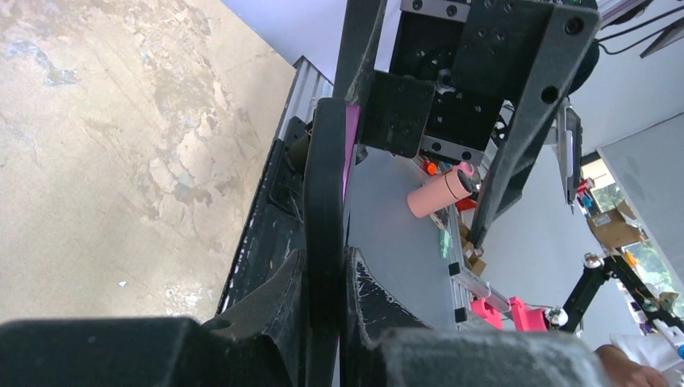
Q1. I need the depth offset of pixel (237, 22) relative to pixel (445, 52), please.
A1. 42.4cm

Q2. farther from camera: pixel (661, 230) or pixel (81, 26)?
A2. pixel (661, 230)

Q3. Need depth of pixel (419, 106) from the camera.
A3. 21.3cm

